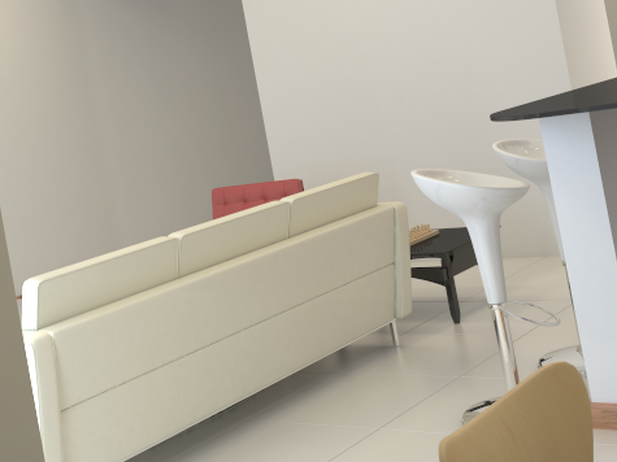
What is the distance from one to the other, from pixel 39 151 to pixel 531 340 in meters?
5.15

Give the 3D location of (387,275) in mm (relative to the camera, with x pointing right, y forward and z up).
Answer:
(393, 5967, -218)

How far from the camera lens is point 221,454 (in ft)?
16.0

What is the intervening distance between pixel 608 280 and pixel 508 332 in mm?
512

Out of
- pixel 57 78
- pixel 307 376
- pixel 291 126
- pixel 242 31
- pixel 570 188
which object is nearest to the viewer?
pixel 570 188

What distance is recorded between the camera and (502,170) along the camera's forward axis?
795 centimetres

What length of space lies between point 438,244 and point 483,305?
1.72ft

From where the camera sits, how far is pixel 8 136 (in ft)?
30.6

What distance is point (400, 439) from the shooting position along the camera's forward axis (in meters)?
4.72

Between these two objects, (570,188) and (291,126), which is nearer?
(570,188)

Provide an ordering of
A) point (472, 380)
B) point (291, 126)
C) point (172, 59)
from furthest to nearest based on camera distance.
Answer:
point (172, 59)
point (291, 126)
point (472, 380)

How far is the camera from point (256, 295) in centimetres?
505

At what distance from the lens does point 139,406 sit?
14.8 feet

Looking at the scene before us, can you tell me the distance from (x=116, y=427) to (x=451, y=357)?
1.98 meters

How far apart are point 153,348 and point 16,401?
2.53 metres

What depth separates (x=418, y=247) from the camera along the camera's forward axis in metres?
6.52

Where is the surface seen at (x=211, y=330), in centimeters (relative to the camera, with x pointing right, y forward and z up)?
(-40, 482, -41)

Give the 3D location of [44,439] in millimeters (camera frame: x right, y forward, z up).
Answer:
(-920, 4069, -724)

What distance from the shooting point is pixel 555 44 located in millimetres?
7530

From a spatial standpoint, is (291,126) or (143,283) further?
(291,126)

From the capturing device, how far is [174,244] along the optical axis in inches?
184

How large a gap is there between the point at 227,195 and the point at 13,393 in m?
5.77

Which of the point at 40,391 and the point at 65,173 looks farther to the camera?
the point at 65,173
